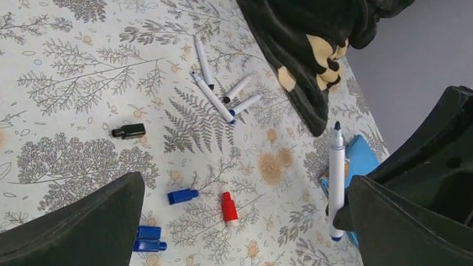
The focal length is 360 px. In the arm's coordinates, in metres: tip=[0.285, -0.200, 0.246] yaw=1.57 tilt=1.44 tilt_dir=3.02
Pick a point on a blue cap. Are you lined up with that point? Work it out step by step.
Blue cap: at (181, 196)
Spot straight below the gripper: (67, 261)
Error right in the image ≈ 0.095 m
Error up in the image ≈ 0.078 m
Image right, in the arm's axes = (cos(yaw), sin(yaw)) = (cos(1.57), sin(1.57)) = (0.001, 1.000)
Image up, in the arm's axes = (-sin(yaw), cos(yaw)) = (-1.000, 0.001)
Move = error right · image right + error up · image up = 0.095 · (0.001, 1.000) + 0.078 · (-1.000, 0.001) = (-0.078, 0.095) m
Target = tip + move = (0.285, -0.200) + (-0.078, 0.095) = (0.207, -0.105) m
Length of the move = √((-0.078)² + 0.095²) = 0.123 m
Lined up (within 0.02 m)? 0.123 ≥ 0.02, so no
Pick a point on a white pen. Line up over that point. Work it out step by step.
White pen: at (207, 91)
Spot straight below the gripper: (67, 261)
Error right in the image ≈ 0.117 m
Error up in the image ≈ 0.228 m
Image right, in the arm's axes = (cos(yaw), sin(yaw)) = (cos(1.57), sin(1.57)) = (0.001, 1.000)
Image up, in the arm's axes = (-sin(yaw), cos(yaw)) = (-1.000, 0.001)
Move = error right · image right + error up · image up = 0.117 · (0.001, 1.000) + 0.228 · (-1.000, 0.001) = (-0.228, 0.117) m
Target = tip + move = (0.285, -0.200) + (-0.228, 0.117) = (0.057, -0.083) m
Length of the move = √((-0.228)² + 0.117²) = 0.256 m
Already lined up (within 0.02 m)? 0.256 ≥ 0.02, so no
